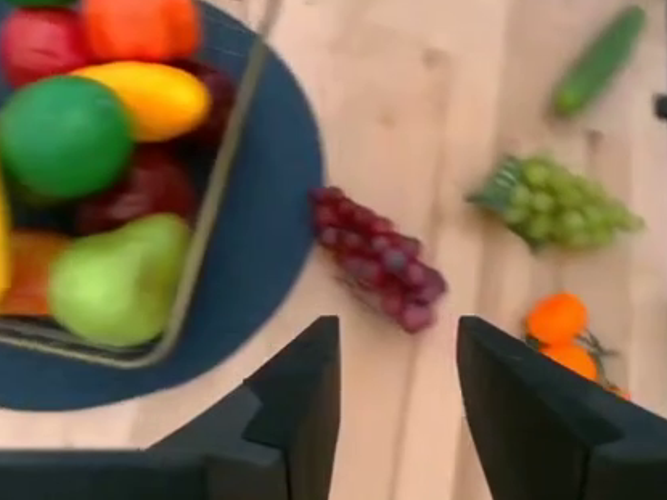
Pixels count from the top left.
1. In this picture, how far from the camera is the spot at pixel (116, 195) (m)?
0.337 meters
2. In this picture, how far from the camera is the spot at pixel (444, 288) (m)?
0.394 meters
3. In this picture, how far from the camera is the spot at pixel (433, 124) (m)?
0.477 meters
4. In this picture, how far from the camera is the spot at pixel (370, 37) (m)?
0.499 meters
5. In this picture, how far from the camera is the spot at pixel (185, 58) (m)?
0.369 meters
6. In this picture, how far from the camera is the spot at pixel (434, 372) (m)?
0.406 meters
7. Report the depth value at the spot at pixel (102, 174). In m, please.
0.297 meters
